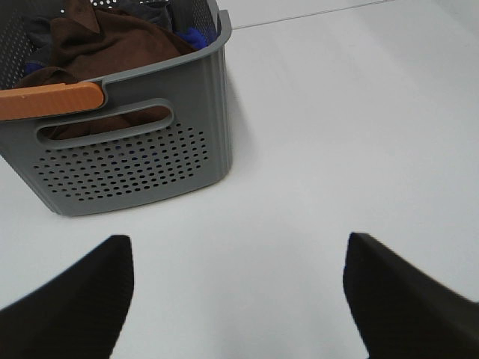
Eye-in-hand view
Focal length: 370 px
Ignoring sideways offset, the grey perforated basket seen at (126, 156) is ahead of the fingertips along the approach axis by 0.246 m.
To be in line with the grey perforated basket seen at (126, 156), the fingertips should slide 0.107 m left.
